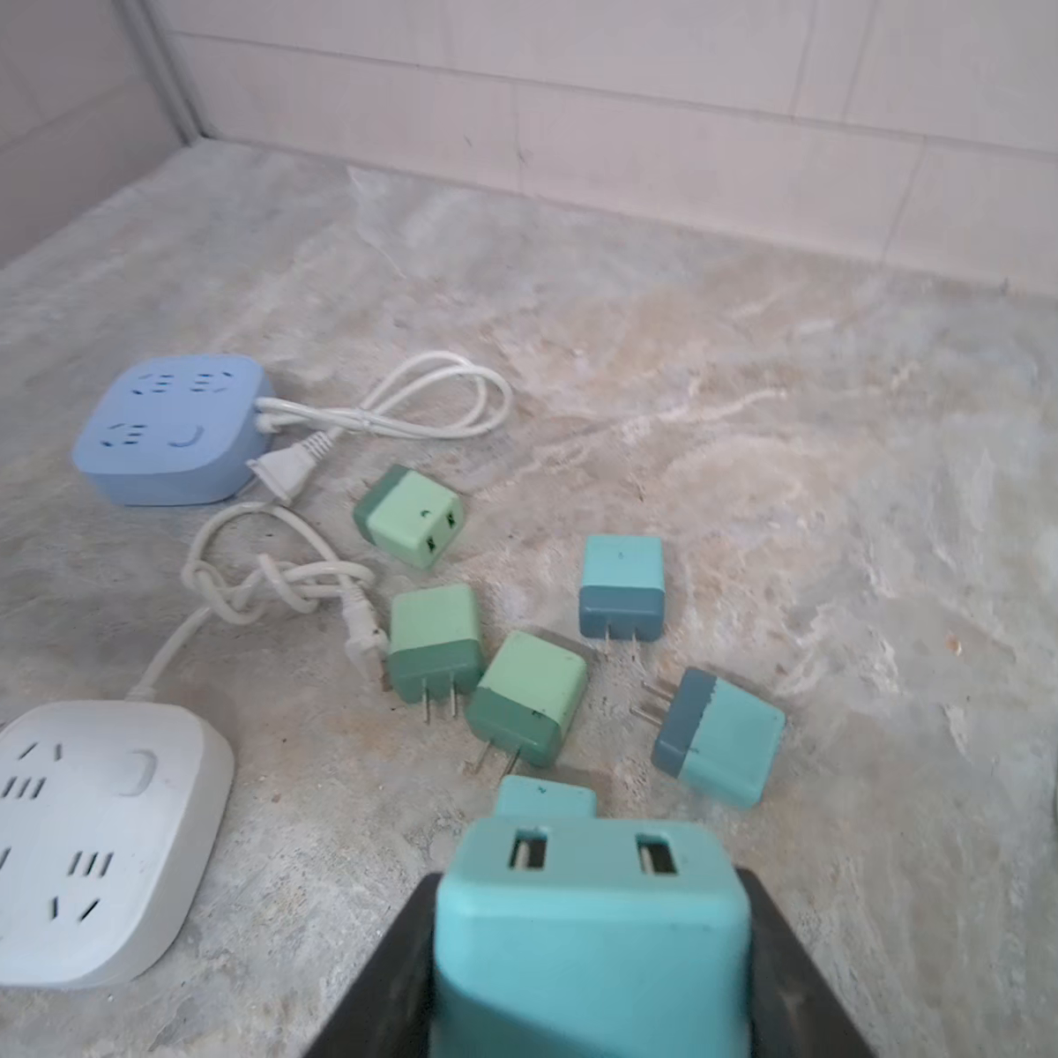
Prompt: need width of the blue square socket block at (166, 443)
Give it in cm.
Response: 10.5 cm

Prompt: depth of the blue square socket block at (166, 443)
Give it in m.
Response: 0.345 m

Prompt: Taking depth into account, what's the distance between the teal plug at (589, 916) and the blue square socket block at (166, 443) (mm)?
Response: 378 mm

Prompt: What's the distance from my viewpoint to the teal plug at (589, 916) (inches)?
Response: 2.8 in

